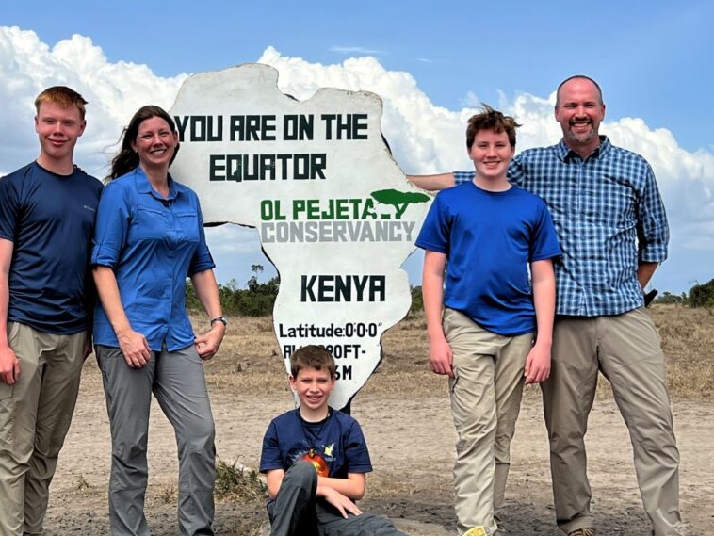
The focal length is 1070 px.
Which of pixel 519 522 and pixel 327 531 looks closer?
pixel 327 531

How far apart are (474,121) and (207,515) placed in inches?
95.6

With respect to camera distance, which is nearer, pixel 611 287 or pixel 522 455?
pixel 611 287

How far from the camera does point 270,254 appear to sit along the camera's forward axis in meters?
6.21

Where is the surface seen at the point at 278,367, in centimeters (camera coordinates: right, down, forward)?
(-133, 168, 1799)

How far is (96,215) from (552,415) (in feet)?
8.43

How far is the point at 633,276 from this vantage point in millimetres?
5624

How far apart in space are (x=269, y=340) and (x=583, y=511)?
55.5 ft

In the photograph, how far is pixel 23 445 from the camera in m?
5.12

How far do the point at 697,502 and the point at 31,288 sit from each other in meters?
5.09

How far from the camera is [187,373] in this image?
531 centimetres

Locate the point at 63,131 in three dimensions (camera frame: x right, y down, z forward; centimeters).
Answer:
(-142, -66, 509)

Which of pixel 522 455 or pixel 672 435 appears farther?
pixel 522 455

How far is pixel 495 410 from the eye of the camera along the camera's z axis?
5300 mm

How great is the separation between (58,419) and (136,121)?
155 cm

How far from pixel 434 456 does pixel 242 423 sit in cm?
290

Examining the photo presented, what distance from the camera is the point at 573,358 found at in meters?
5.53

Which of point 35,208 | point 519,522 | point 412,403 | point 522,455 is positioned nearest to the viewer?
point 35,208

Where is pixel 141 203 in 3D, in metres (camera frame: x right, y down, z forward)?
(-1.07, -0.32, 5.24)

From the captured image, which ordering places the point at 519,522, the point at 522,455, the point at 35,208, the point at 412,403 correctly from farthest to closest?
the point at 412,403
the point at 522,455
the point at 519,522
the point at 35,208

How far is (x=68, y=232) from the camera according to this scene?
507 centimetres

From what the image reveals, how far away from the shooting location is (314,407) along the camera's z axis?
5.45m

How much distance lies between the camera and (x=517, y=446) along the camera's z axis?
10568mm
